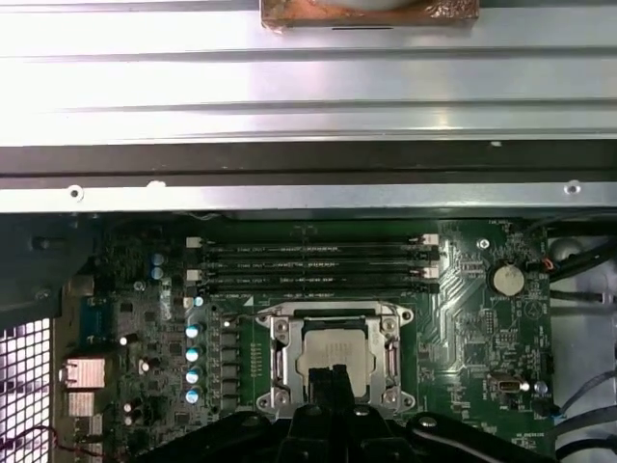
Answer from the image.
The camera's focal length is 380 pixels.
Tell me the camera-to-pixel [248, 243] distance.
Pixel [248, 243] sits about 9.9 inches away.
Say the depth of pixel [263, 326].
Approximately 9.9 inches.
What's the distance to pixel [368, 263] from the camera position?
9.8 inches or so.
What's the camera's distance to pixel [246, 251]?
The depth is 9.9 inches.
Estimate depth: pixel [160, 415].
Roughly 9.8 inches from the viewpoint.
